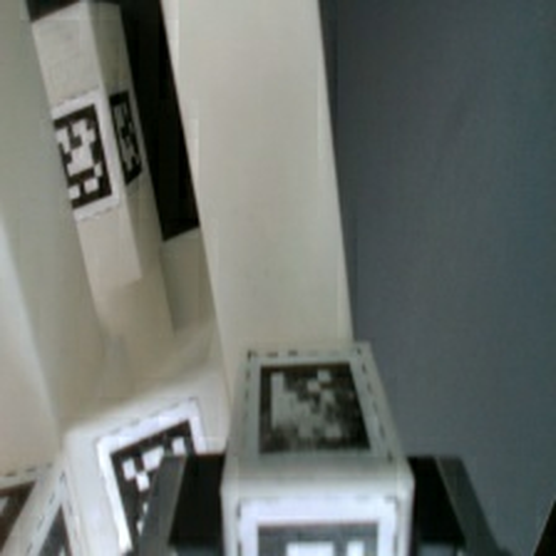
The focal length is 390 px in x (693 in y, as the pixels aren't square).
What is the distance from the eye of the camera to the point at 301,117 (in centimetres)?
8.0

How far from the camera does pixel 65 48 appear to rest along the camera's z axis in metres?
0.138

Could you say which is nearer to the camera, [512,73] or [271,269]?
[271,269]

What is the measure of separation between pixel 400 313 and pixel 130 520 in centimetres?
14.5

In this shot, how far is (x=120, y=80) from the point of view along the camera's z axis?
0.157m

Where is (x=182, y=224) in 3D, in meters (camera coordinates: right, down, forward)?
(-0.047, -0.013, 0.184)

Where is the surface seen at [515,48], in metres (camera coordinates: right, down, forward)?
(0.108, -0.059, 0.183)

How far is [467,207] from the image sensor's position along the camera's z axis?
193 mm

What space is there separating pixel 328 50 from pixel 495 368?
12.9cm

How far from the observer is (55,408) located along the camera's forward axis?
0.090m

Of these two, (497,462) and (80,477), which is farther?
(497,462)

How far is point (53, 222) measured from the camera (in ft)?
0.318

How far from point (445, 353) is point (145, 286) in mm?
149

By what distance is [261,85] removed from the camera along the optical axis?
79 mm

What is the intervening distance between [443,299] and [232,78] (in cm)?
15.5

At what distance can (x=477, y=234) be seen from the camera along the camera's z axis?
0.643 ft

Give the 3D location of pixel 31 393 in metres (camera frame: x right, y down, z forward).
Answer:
(-0.056, 0.015, 0.088)

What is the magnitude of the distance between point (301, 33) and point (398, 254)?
0.428 feet

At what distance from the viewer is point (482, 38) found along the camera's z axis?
181mm

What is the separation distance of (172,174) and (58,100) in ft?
0.167

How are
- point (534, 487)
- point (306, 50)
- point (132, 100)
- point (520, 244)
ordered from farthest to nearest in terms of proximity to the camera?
1. point (534, 487)
2. point (520, 244)
3. point (132, 100)
4. point (306, 50)

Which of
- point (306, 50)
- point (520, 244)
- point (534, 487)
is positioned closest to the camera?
point (306, 50)

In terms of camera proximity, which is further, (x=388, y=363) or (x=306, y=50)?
(x=388, y=363)
